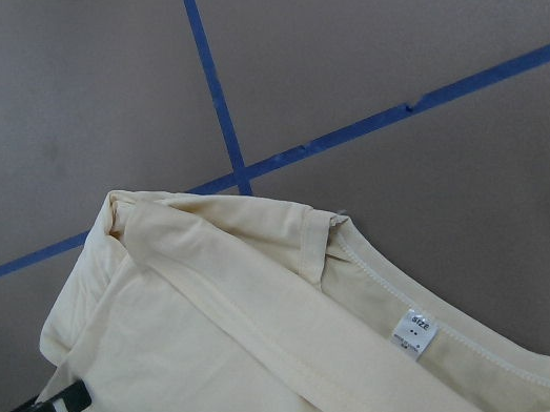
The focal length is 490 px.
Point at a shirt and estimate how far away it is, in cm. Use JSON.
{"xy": [209, 315], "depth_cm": 36.0}
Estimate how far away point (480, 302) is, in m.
0.283
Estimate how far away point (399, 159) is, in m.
0.310
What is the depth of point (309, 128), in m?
0.340
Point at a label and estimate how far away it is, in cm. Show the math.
Location: (415, 330)
Edges: (401, 349), (425, 316)
Apparent span = √((425 - 401)² + (349 - 316)²) = 41 px
Physical span ≈ 2.6 cm
Distance = focal length · physical span / apparent span = 490 · 2.6 / 41 = 31.1 cm
